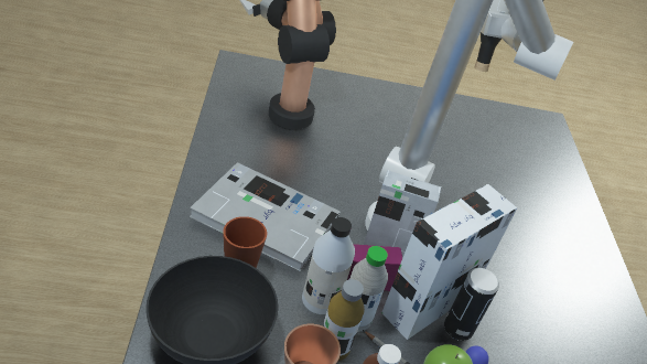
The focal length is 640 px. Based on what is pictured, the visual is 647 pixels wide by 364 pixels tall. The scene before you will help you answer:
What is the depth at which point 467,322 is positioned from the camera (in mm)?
1028

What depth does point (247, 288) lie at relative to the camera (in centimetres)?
102.6

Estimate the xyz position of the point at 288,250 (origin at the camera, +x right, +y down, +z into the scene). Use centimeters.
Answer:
(-5.9, 11.9, 111.9)

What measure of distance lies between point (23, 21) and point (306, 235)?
6.660 feet

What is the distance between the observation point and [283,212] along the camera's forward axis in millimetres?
1186

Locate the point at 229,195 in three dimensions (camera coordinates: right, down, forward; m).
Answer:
(-0.169, 0.025, 1.194)

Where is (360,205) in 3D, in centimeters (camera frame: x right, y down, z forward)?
(7.5, 4.7, 126.9)

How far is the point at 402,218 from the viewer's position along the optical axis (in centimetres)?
108.6

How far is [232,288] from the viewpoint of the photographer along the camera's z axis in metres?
1.034

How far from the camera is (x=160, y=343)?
0.897 m

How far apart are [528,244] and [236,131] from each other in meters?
0.646

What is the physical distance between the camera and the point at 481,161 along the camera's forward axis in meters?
1.447

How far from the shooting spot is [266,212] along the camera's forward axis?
1.179 meters

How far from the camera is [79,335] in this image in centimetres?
168.2
